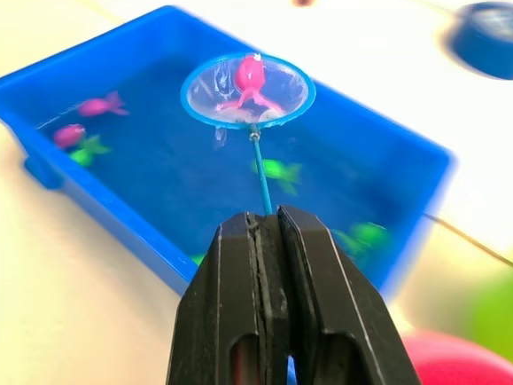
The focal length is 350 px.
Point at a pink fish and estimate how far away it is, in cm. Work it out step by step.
Location: (95, 106)
Endpoints: (79, 105), (123, 103)
Span in pixels = √((123 − 79)² + (105 − 103)²) = 44 px
Physical span ≈ 3.6 cm
Distance from the camera = focal length × physical span / span in pixels = 350 × 3.6 / 44 = 28.6 cm
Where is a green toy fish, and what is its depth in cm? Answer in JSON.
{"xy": [285, 175], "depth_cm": 28.4}
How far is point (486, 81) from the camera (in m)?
0.444
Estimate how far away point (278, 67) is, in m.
0.206
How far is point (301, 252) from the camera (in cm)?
6.8
